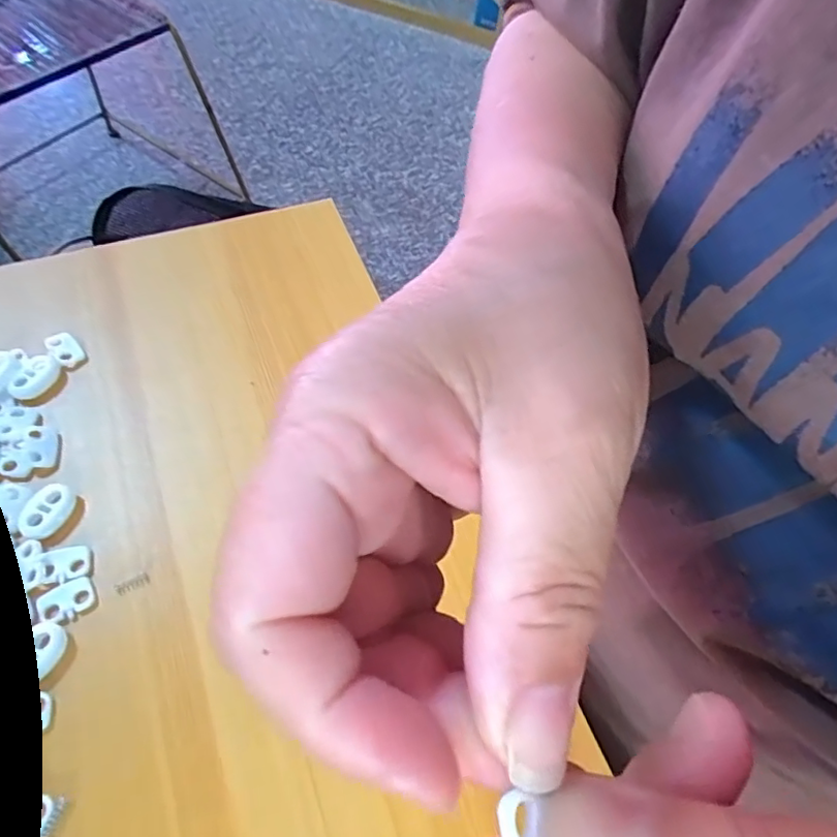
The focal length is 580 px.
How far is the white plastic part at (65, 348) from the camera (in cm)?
26.9
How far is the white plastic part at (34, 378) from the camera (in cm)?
25.7
